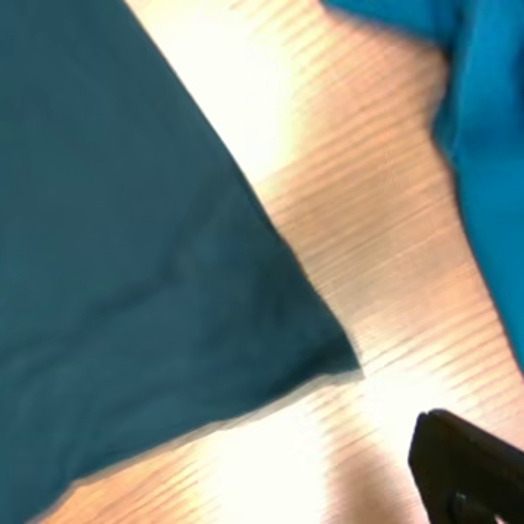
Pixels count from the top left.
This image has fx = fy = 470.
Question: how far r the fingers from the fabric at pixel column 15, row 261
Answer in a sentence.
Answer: Measured from the fingertips, the fabric at pixel column 15, row 261 is 325 millimetres away.

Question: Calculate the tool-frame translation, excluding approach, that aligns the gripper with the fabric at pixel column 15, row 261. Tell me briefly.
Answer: Move 147 millimetres to the left and 89 millimetres down.

